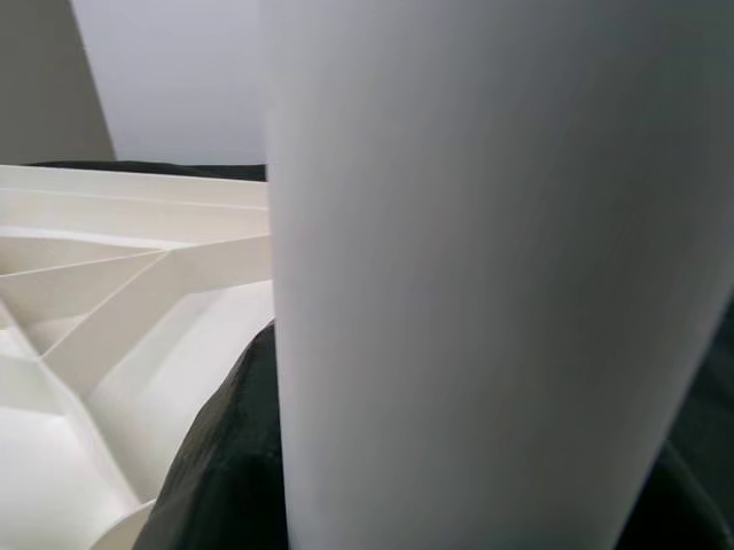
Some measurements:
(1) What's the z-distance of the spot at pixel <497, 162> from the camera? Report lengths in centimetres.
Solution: Around 4.6 cm
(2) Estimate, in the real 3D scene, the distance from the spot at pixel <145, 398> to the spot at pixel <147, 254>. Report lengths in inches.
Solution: Around 3.7 in
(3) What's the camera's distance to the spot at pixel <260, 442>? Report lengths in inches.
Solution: Around 2.4 in
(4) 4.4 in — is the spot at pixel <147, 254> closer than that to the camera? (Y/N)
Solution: N
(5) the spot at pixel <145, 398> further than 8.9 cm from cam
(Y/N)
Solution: Y
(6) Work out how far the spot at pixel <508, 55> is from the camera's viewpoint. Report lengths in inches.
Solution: Around 1.7 in
